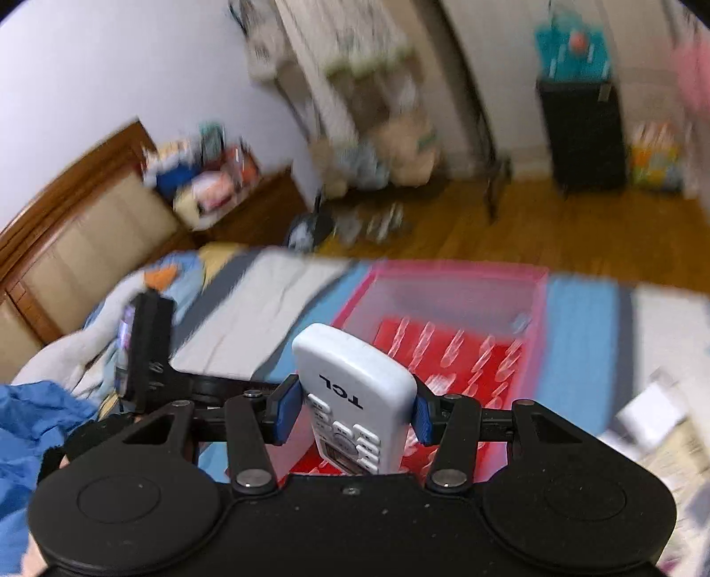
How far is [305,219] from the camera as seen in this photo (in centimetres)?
123.4

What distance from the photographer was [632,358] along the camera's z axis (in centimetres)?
25.9

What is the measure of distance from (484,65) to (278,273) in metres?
1.267

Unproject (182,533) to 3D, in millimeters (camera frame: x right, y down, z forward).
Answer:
(-27, 35, 39)

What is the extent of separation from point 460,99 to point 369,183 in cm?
67.1

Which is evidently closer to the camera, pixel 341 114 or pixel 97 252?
pixel 97 252

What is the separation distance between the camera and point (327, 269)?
684mm

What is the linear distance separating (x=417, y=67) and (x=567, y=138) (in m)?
0.801

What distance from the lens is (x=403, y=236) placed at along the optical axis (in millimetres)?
1471

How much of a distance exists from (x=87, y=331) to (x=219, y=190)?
26.23 inches

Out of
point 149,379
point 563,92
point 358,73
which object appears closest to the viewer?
point 149,379

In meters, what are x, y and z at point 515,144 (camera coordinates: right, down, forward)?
(0.784, -0.787, 1.292)

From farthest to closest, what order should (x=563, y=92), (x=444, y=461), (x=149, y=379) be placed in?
(x=563, y=92) → (x=149, y=379) → (x=444, y=461)

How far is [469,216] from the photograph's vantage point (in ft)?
4.515

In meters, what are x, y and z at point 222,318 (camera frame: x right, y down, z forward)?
(-0.287, 0.018, 0.713)

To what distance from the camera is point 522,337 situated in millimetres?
325

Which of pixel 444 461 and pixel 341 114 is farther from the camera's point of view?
pixel 341 114

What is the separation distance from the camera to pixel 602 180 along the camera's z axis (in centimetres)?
102.1

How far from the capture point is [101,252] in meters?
0.960

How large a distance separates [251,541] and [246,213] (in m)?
1.236

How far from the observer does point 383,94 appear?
1.364m

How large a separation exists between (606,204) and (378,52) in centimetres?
115.6

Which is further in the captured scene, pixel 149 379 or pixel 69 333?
pixel 69 333
